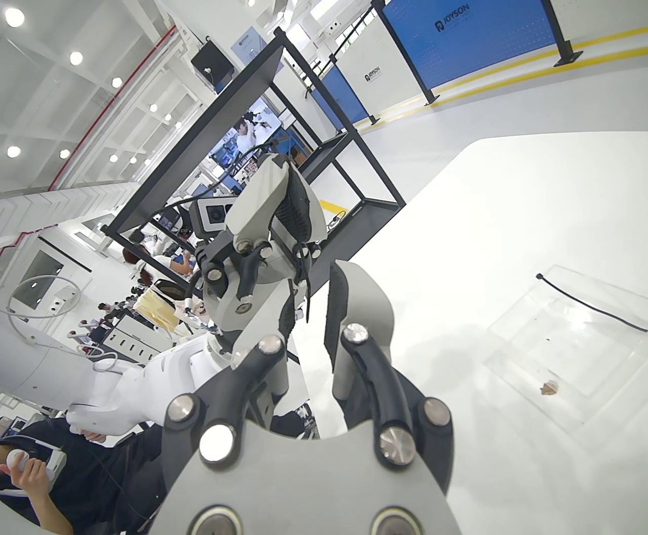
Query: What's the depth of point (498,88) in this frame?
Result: 1.96 m
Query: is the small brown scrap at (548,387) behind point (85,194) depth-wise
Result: No
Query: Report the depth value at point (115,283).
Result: 3.79 m
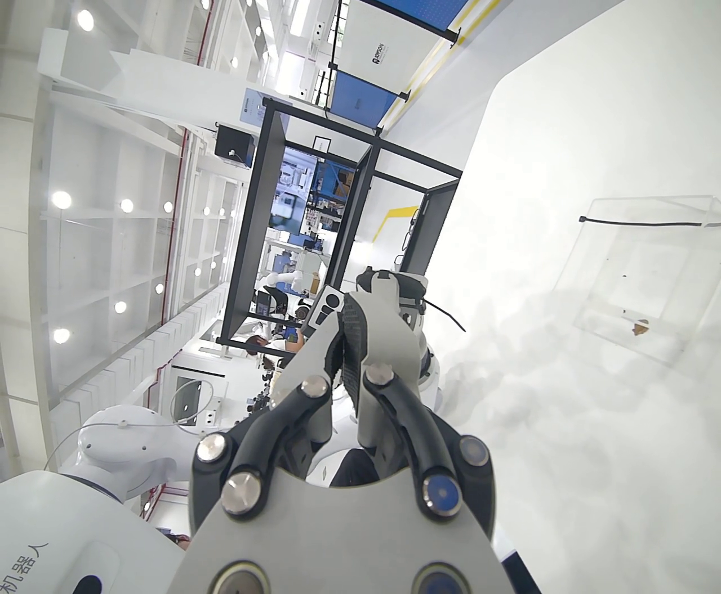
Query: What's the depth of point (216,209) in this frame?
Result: 4.91 m
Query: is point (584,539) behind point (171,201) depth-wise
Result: No
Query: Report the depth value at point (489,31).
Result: 1.93 m
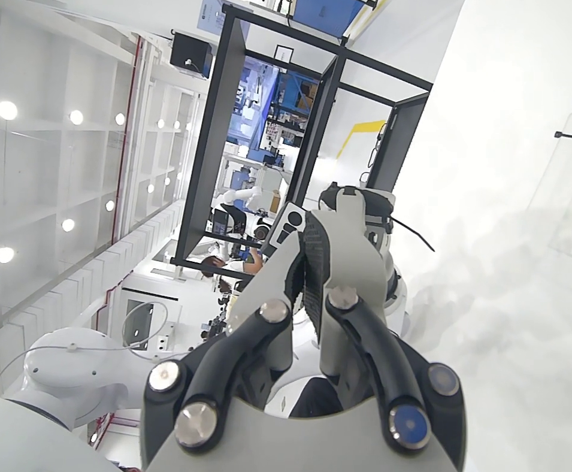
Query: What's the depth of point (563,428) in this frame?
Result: 0.21 m
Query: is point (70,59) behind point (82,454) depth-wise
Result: Yes
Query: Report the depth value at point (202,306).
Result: 4.81 m
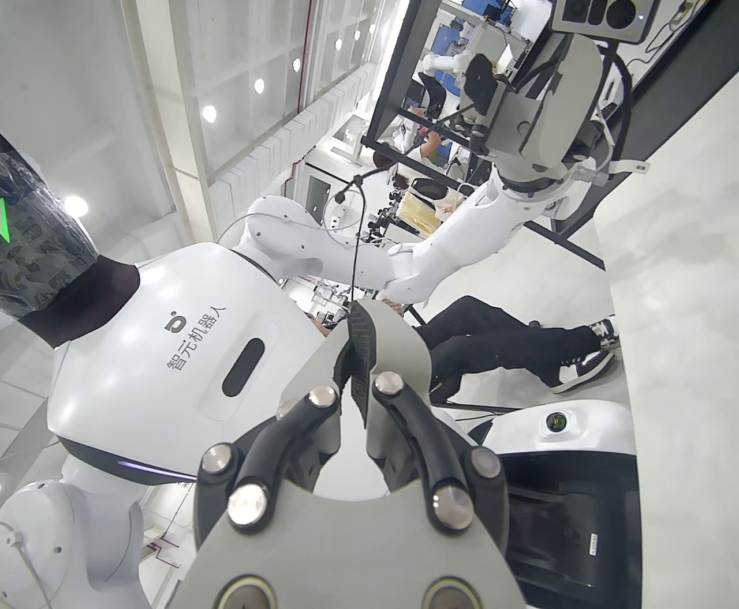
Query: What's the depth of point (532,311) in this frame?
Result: 1.41 m
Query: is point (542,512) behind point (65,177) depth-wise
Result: No
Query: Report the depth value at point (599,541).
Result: 0.47 m
